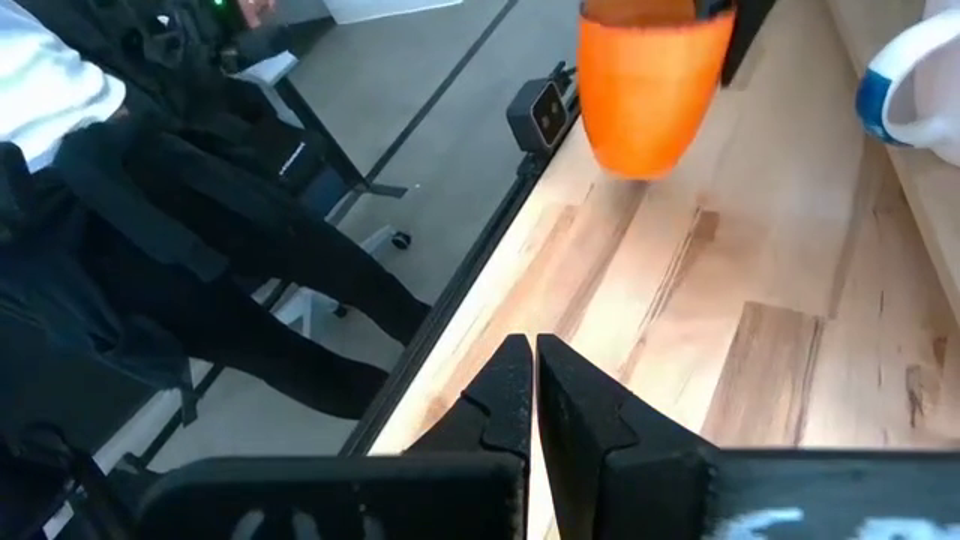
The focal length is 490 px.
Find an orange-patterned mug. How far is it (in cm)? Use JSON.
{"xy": [654, 42], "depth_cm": 25.3}
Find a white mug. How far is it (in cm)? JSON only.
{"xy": [927, 38], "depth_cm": 18.5}
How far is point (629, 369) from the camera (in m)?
0.286
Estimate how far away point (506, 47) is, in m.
2.360
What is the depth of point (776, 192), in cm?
31.8
